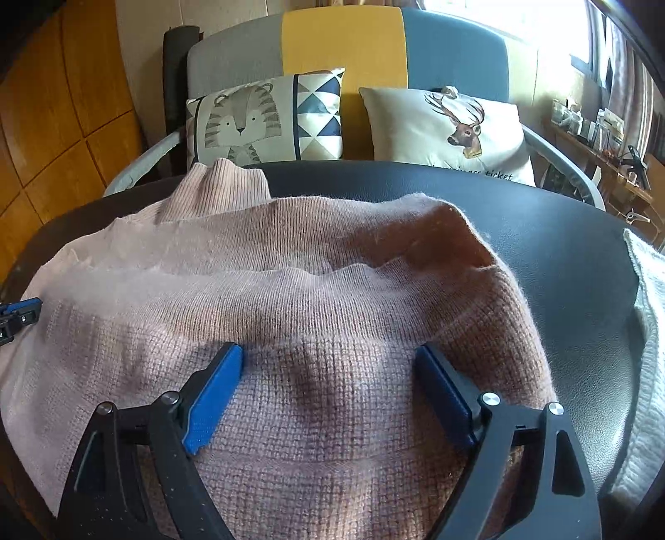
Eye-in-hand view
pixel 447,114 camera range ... 50.7 centimetres
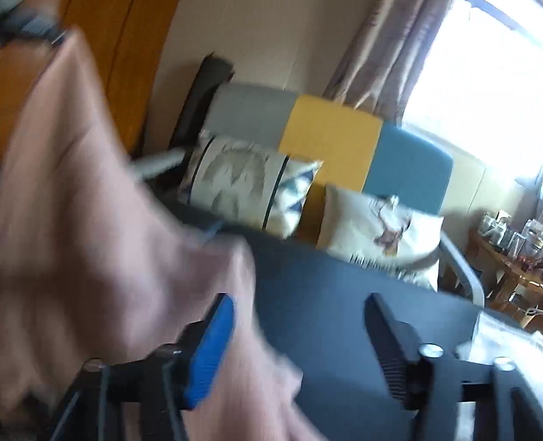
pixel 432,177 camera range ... 97.3 centimetres
